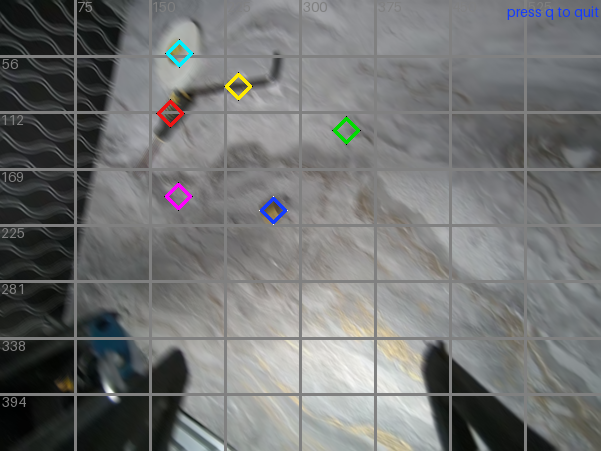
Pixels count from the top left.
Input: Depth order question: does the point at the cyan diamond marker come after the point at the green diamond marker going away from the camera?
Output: Yes.
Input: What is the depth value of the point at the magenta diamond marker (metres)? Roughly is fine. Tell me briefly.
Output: Maybe 0.45 metres.
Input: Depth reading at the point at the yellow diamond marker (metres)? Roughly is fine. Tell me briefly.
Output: 0.41 metres.
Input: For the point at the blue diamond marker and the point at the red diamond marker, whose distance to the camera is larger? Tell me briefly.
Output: The point at the red diamond marker lies farther out.
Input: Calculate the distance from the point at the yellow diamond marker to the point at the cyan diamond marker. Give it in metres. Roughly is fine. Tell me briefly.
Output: Looks like 0.18 metres.
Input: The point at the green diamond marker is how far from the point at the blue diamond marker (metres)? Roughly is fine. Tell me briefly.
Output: I get 0.14 metres.
